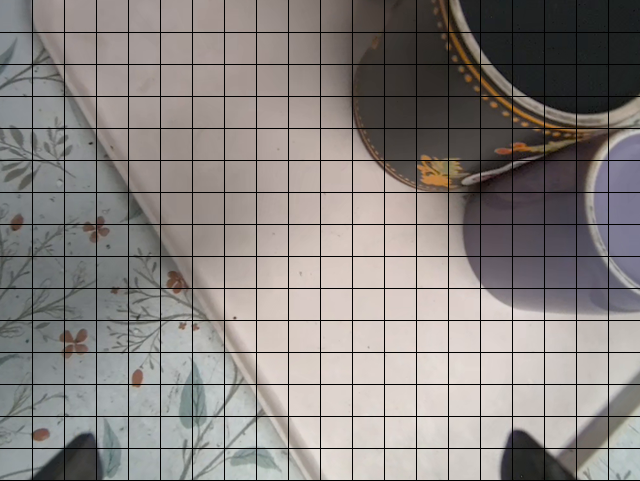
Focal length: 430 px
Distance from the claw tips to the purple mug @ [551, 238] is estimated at 16 cm.
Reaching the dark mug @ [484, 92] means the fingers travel 7 cm to the right, 5 cm up and 10 cm forward.
